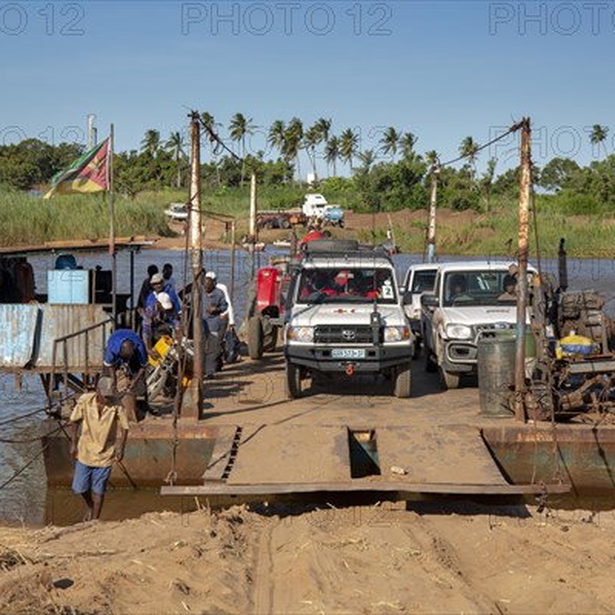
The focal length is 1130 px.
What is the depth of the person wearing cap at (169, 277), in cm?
1498.0
